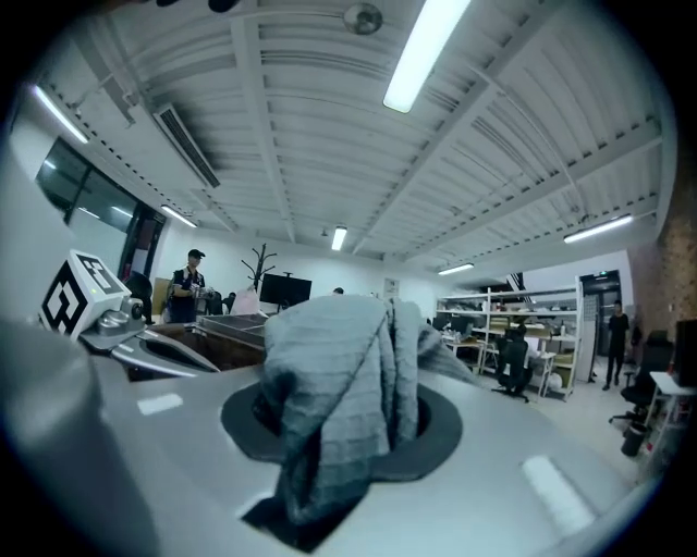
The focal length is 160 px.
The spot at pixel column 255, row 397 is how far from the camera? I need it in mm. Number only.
58
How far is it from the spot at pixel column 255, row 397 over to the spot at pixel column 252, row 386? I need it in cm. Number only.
0.5
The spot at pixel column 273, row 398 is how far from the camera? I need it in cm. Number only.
6.0
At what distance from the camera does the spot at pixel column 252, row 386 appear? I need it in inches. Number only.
2.3
